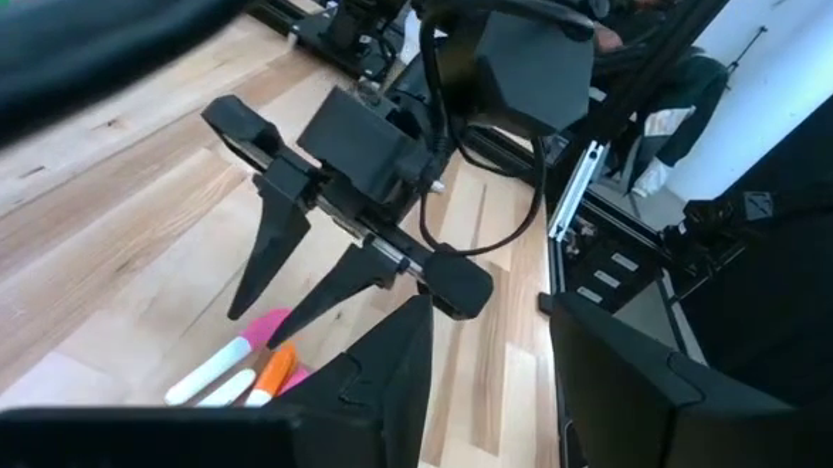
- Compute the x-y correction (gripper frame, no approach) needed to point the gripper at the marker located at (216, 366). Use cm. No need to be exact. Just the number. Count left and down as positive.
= [+14, +10]
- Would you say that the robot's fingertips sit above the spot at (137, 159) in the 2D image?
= no
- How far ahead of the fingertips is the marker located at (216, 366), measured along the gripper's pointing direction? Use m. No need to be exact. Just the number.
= 0.12
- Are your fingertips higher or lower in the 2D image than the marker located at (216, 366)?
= higher
